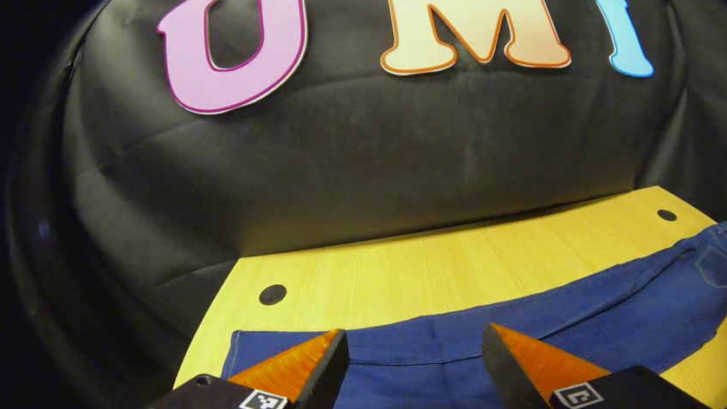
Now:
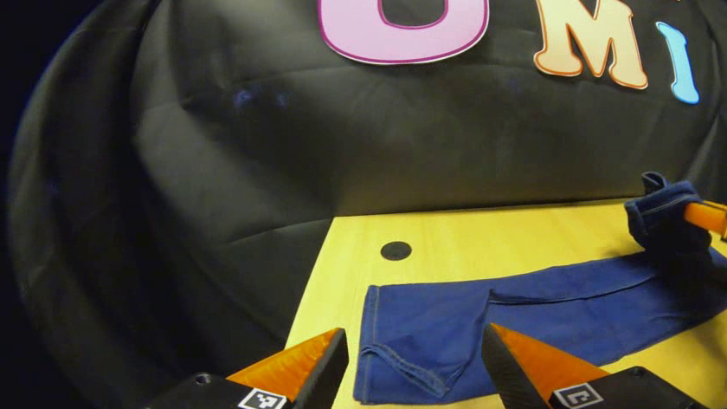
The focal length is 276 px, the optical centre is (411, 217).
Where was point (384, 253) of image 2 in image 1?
[262, 297]
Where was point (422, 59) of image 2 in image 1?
[250, 99]
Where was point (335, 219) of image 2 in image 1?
[238, 261]
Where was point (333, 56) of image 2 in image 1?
[183, 113]
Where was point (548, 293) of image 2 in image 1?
[402, 351]
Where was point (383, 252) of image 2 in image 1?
[261, 296]
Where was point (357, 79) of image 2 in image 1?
[205, 131]
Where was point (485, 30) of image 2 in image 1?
[306, 47]
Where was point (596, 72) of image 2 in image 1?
[482, 57]
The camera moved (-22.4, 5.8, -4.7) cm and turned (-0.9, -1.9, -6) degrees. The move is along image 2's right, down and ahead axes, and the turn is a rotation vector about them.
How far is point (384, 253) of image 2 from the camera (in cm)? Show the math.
Same point in image 1: (262, 297)
Lens distortion: too large to triangulate
Estimated depth ≈ 49.0 cm
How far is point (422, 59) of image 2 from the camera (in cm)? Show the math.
Same point in image 1: (250, 99)
Lens distortion: too large to triangulate
Estimated depth ≈ 38.3 cm
